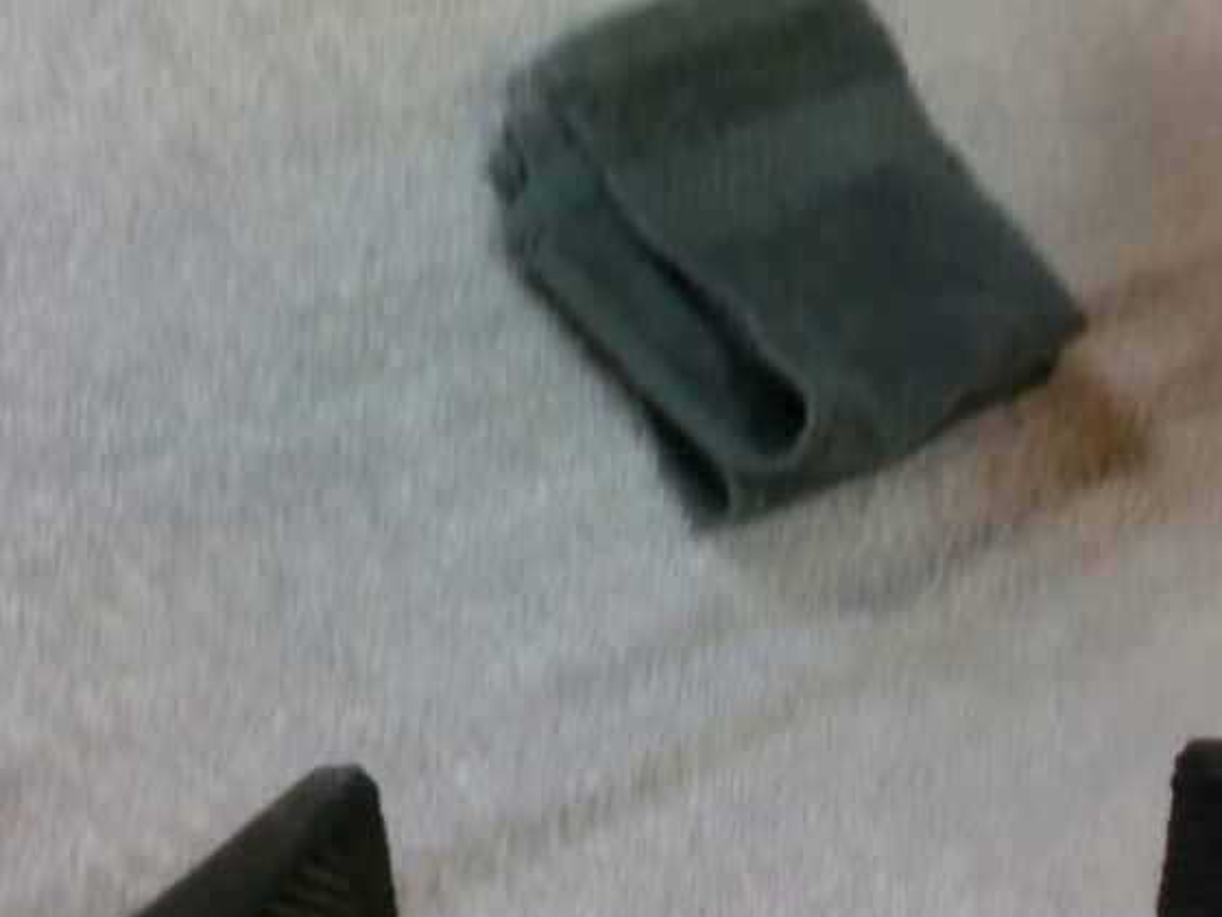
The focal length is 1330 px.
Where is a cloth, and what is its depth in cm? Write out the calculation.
Position in the image: (734, 195)
Endpoints: (613, 19), (911, 448)
Size in pixels = √((911 − 613)² + (448 − 19)²) = 522 px
Real size ≈ 15.7 cm
Depth = focal length × real size ÷ size in pixels = 1330 × 15.7 ÷ 522 = 40.0 cm
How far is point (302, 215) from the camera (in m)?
0.350
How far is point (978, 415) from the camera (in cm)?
43.1
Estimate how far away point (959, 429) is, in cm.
42.5
